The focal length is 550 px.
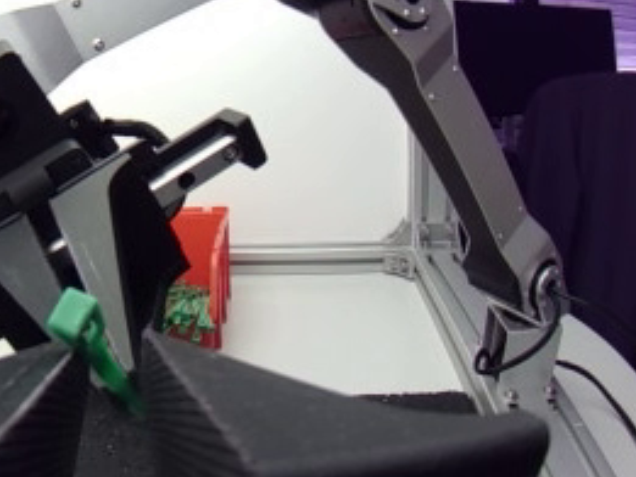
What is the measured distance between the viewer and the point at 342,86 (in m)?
0.82

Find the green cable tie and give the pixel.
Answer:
(76, 324)

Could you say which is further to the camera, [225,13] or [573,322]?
[225,13]

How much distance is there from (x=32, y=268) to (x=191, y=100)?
71.5cm

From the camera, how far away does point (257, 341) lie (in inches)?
25.37

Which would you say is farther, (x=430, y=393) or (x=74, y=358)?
(x=430, y=393)

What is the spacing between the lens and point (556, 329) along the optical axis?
46.0 centimetres

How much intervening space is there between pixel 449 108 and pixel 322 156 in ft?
1.57

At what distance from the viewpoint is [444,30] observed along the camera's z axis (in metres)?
0.36

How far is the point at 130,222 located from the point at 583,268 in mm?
1010

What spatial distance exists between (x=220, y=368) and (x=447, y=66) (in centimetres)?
34.2

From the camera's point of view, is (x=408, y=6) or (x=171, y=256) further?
(x=408, y=6)

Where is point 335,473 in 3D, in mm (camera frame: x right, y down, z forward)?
(3, 19, 42)

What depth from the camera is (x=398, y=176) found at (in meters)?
0.87

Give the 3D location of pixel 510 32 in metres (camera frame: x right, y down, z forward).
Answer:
(0.694, -0.643, 1.702)

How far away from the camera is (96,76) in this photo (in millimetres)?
793

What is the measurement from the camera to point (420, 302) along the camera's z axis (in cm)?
74.8

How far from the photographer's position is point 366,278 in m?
0.84
